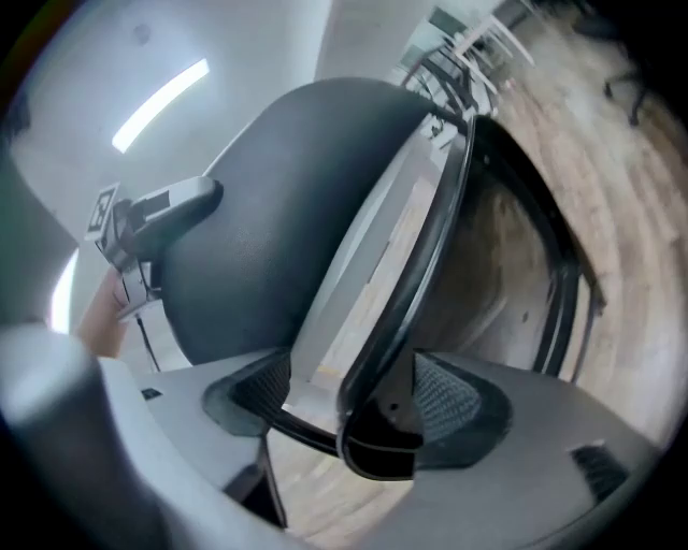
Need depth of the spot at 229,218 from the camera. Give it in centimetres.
14.2 cm
